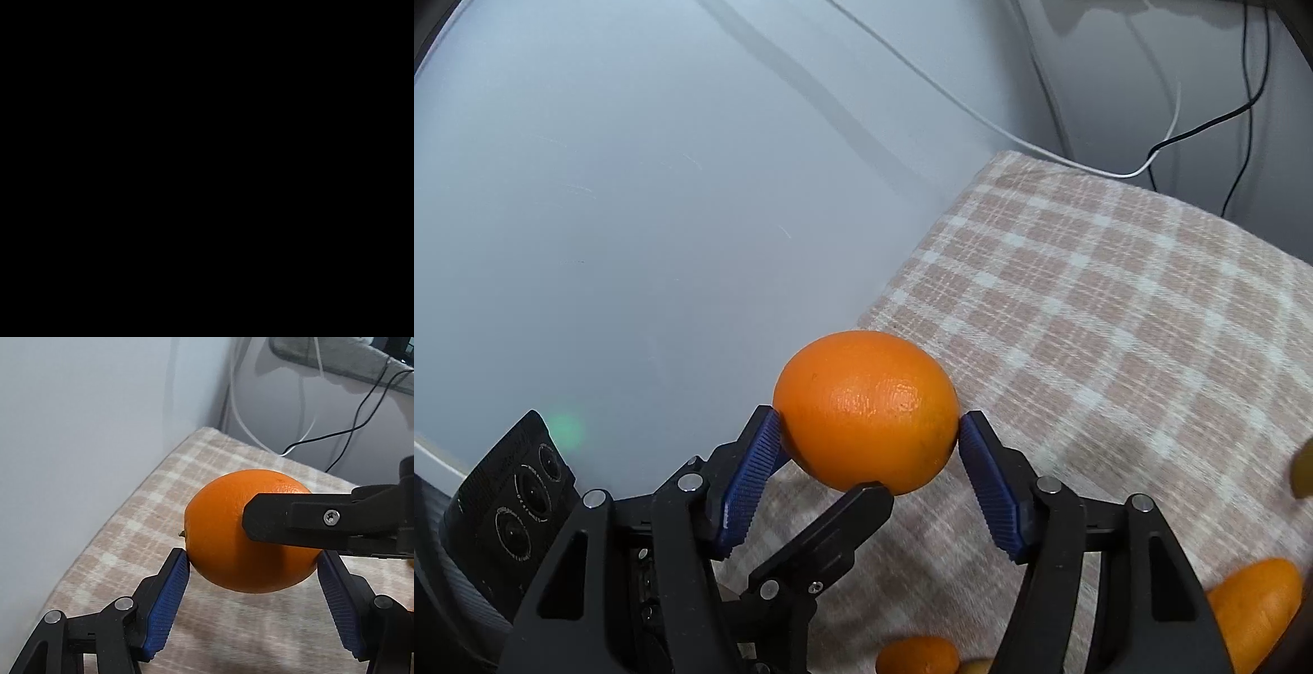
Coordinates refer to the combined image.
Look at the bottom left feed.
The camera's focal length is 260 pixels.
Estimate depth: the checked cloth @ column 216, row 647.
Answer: 15.2 centimetres
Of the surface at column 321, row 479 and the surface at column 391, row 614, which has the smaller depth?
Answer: the surface at column 391, row 614
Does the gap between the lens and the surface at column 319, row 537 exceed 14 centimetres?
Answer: no
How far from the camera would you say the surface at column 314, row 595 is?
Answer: 19.0 centimetres
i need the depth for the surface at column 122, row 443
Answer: 20.0 centimetres
